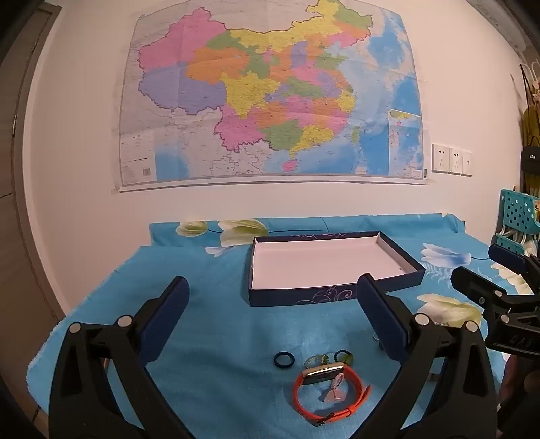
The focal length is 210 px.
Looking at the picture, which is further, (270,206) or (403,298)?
(270,206)

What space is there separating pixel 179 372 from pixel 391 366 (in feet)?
0.75

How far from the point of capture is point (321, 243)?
0.45 m

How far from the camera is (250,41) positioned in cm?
39.3

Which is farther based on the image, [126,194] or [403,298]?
[126,194]

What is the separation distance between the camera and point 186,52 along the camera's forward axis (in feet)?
1.30

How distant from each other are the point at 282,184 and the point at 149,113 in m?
0.42

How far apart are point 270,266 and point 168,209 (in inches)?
13.11

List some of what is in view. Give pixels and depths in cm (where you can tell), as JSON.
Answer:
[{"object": "blue floral cloth", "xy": [209, 304], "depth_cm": 27.6}, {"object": "orange-strapped watch", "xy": [332, 388], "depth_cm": 13.7}, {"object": "large map", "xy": [270, 95], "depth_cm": 44.0}, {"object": "dark blue ring", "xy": [284, 359]}]

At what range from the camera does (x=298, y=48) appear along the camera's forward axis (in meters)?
0.40

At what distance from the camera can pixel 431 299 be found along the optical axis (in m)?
0.24

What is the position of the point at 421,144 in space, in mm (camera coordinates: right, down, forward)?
(447, -218, 472)

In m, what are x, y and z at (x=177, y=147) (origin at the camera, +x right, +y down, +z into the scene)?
(-0.244, -0.180, 0.476)

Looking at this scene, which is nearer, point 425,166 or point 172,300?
point 172,300

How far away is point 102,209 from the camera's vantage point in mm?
518

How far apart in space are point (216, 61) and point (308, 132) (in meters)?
0.31

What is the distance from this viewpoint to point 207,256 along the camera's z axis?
16.65 inches

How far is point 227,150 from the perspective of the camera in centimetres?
48.1
